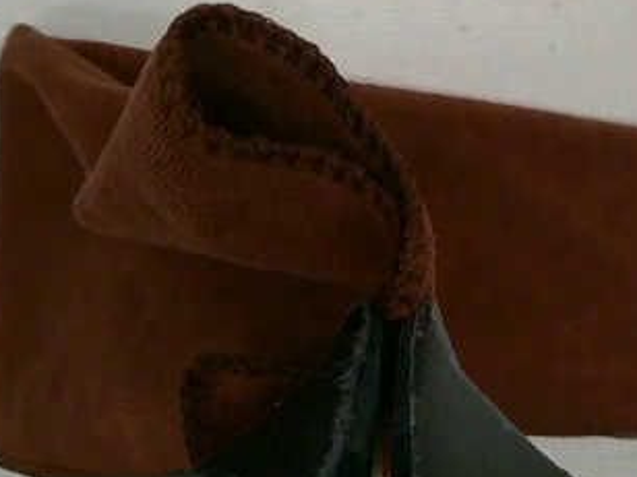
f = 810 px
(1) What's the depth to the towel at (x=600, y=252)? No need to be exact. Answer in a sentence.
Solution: Relative to the camera, the towel at (x=600, y=252) sits at a depth of 35 centimeters.
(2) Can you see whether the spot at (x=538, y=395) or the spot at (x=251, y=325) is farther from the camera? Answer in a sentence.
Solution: Between the spot at (x=251, y=325) and the spot at (x=538, y=395), the one that lies farther from the camera is the spot at (x=538, y=395).
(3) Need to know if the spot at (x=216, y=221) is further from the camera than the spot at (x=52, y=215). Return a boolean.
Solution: False
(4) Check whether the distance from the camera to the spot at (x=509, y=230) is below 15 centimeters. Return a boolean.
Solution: False
